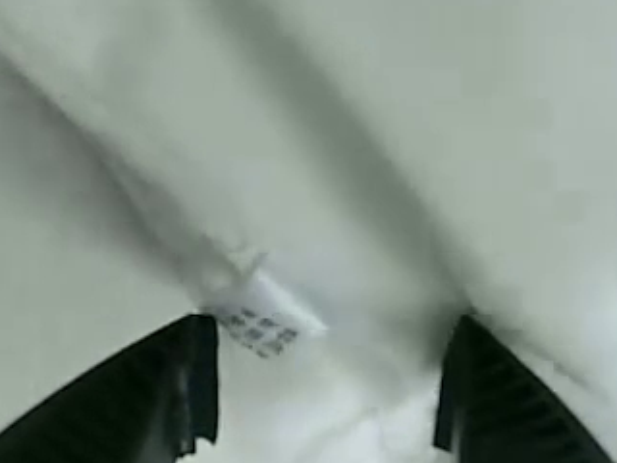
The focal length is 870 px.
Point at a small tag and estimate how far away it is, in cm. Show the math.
Location: (259, 313)
Edge pixels: (239, 342), (292, 293)
Size in the image = √((292 - 239)² + (342 - 293)²) = 72 px
Physical size ≈ 1.2 cm
Distance from the camera = focal length × physical size / size in the image = 870 × 1.2 / 72 = 14.5 cm
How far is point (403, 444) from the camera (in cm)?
14.7
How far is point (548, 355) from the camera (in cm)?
13.8
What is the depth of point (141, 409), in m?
0.11
